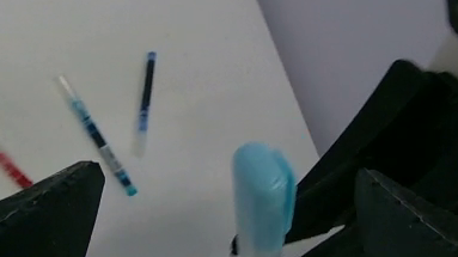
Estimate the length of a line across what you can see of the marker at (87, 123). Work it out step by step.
True size ≈ 14.0 cm
Edge pixels: (59, 77), (133, 196)
Apparent size = √((133 − 59)² + (196 − 77)²) = 140 px
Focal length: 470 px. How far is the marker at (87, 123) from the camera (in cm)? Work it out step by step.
Depth = focal length × true size ÷ apparent size = 470 × 14.0 ÷ 140 = 47.0 cm
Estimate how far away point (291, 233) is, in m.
0.233
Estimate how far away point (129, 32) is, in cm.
56.6
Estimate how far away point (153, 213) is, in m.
0.503
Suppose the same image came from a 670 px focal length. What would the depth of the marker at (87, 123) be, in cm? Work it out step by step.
Depth = focal length × true size ÷ apparent size = 670 × 14.0 ÷ 140 = 67.0 cm
